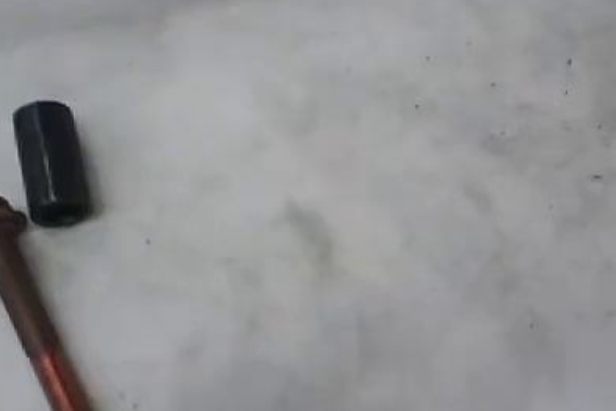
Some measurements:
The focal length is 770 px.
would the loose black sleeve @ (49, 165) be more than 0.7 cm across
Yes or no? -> yes
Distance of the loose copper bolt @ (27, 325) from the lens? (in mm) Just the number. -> 205
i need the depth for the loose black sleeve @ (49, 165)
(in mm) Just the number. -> 216
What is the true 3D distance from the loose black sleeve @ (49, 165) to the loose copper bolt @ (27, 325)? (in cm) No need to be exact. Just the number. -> 5
